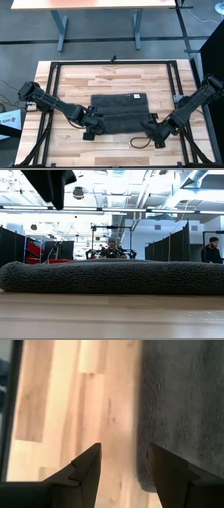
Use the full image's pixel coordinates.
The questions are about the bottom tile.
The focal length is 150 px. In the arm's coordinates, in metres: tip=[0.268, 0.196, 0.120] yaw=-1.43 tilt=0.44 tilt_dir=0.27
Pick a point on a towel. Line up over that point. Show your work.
Towel: at (200, 405)
Going straight down, the gripper lands at: (123, 442)
Offset right in the picture: about 0.120 m
Offset up in the picture: about 0.057 m
Picture right, in the arm's axes = (cos(yaw), sin(yaw)) = (cos(-1.43), sin(-1.43)) = (0.140, -0.990)
Picture up, in the arm's axes = (-sin(yaw), cos(yaw)) = (0.990, 0.140)
Move = offset right * picture right + offset up * picture up = 0.120 * (0.140, -0.990) + 0.057 * (0.990, 0.140) = (0.073, -0.111) m
Target = tip + move = (0.268, 0.196) + (0.073, -0.111) = (0.341, 0.085) m
Distance to move = sqrt(0.073^2 + (-0.111)^2) = 0.133 m
Lined up to begin with (within 0.02 m)? 0.133 >= 0.02, so no
